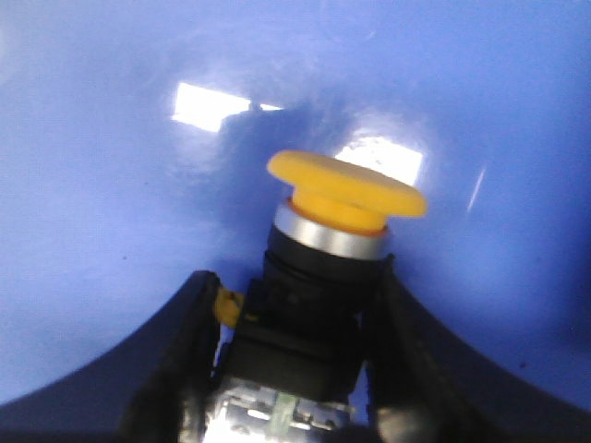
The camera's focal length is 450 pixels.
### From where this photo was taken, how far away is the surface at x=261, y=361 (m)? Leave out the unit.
0.10

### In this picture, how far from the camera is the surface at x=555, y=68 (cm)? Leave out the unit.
12

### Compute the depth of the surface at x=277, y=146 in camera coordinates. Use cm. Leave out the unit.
13

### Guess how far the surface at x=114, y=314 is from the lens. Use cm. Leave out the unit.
14

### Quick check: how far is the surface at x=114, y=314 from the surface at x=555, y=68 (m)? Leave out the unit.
0.14

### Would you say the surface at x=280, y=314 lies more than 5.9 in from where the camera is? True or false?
false

